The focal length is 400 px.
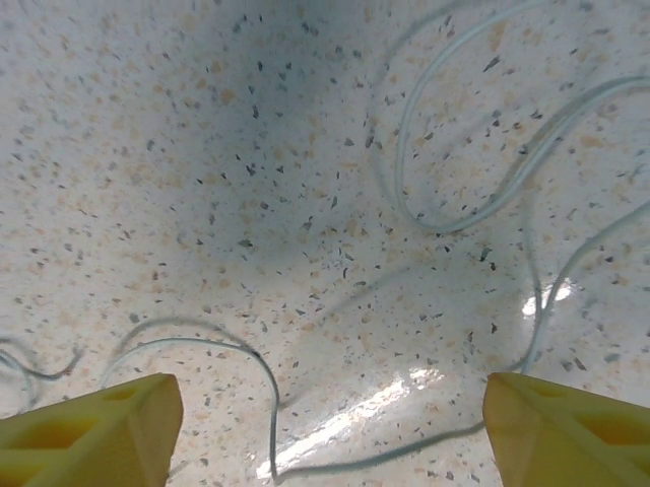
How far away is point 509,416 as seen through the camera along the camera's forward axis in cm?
8.2

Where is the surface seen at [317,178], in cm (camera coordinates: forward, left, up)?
(11.7, 0.3, 2.0)

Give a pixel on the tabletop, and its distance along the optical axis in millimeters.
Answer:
(203,152), 122 millimeters

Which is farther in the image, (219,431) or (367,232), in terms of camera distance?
(219,431)

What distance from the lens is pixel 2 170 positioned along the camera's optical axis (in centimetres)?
13.6

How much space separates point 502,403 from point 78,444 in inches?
3.16

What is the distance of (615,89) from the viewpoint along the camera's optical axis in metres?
0.100

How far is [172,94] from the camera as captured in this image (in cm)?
12.1

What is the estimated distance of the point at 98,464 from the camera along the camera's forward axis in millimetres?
62

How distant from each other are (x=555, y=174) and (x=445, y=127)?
0.032 metres

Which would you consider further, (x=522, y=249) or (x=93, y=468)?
(x=522, y=249)

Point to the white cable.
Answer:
[453, 226]

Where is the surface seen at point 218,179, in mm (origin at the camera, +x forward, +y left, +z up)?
(123, 33, 21)

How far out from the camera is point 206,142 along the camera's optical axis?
0.121 meters

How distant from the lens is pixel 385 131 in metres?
0.112

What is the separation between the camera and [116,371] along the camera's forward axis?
142 mm

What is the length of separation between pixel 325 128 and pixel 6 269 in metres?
0.127

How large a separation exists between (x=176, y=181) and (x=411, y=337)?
0.288 ft

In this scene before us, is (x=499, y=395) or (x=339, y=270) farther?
(x=339, y=270)
